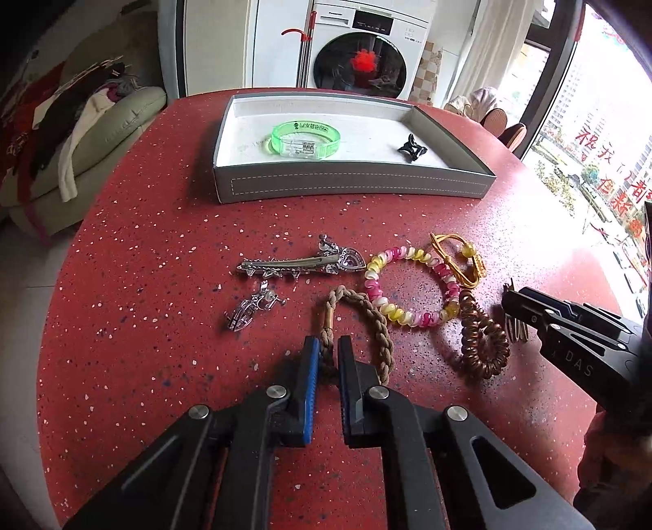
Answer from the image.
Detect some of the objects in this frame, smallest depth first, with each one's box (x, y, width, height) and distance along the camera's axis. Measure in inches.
brown spiral hair tie: [459, 289, 51, 90], 5.2 in
silver hair clip: [227, 280, 60, 51], 5.3 in
brown braided hair tie: [319, 285, 75, 100], 5.9 in
colorful beaded bracelet: [364, 246, 96, 82], 6.0 in
silver hair clip: [236, 234, 130, 45], 6.3 in
yellow hair tie: [430, 233, 57, 56], 7.2 in
green plastic wristband: [270, 120, 71, 39], 8.6 in
black claw clip: [397, 133, 30, 29], 10.4 in

